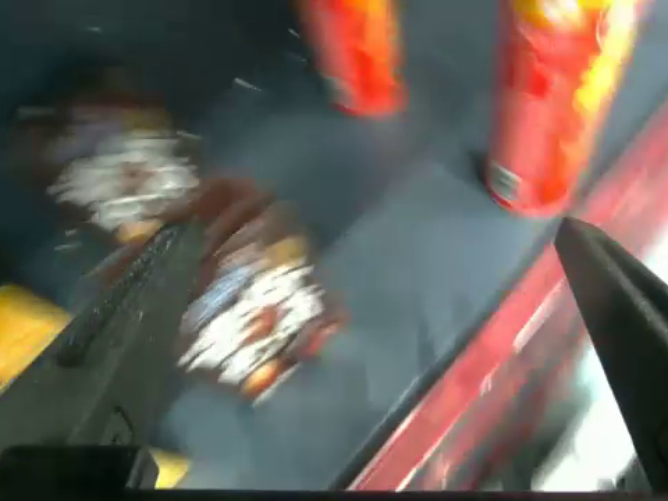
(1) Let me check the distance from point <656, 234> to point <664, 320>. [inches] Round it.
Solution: 13
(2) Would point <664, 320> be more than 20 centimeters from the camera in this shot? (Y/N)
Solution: N
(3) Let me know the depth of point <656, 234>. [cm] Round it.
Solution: 35
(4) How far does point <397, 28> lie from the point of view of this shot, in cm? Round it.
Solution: 48
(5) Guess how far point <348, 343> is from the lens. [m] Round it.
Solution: 0.33
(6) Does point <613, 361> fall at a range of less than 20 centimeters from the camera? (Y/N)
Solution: Y
